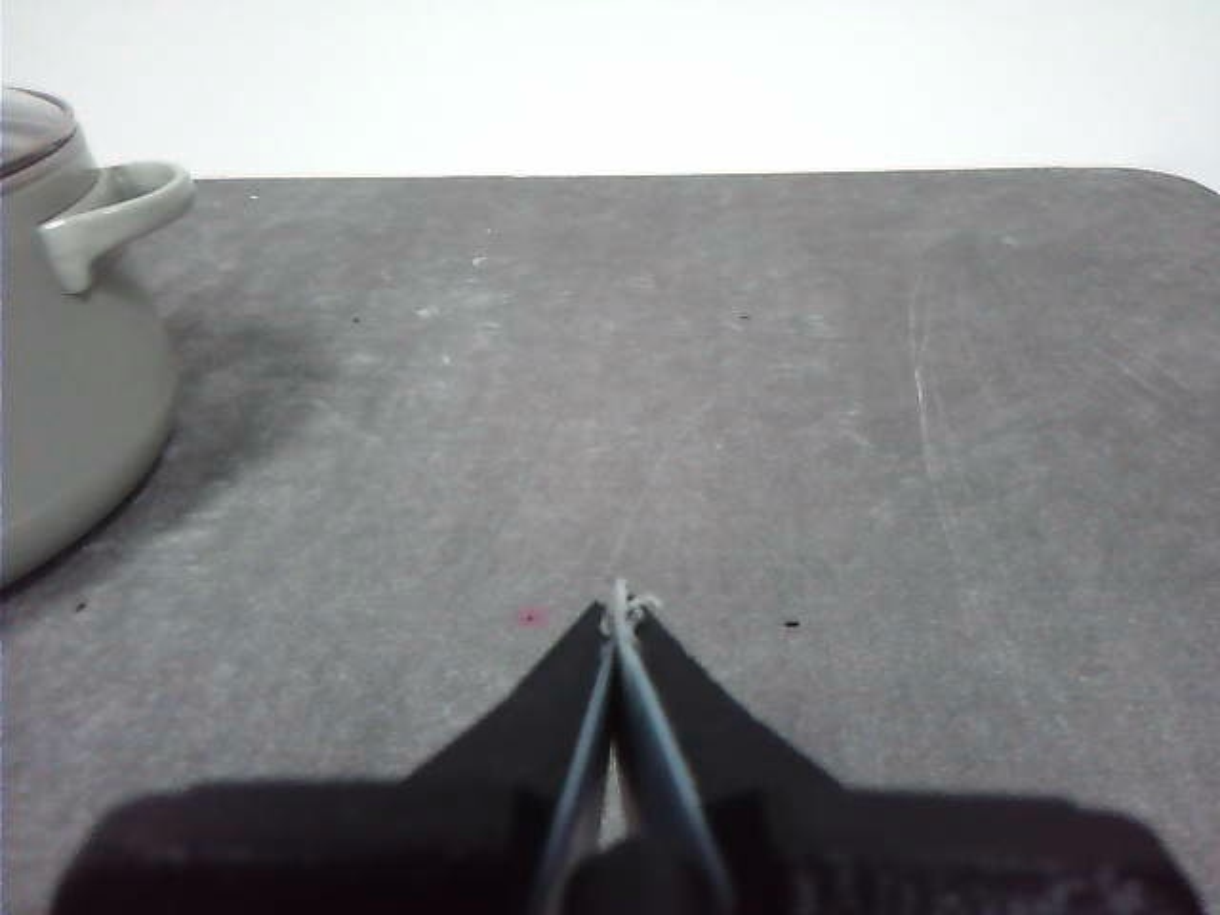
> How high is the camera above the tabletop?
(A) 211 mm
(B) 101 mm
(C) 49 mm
(A) 211 mm
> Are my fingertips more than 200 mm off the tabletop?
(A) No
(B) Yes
(A) No
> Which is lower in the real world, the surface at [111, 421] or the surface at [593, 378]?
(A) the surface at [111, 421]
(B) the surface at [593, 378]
(B) the surface at [593, 378]
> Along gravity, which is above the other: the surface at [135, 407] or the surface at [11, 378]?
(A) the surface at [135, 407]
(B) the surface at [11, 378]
(B) the surface at [11, 378]
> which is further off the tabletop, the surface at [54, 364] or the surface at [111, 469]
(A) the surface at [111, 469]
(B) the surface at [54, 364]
(B) the surface at [54, 364]
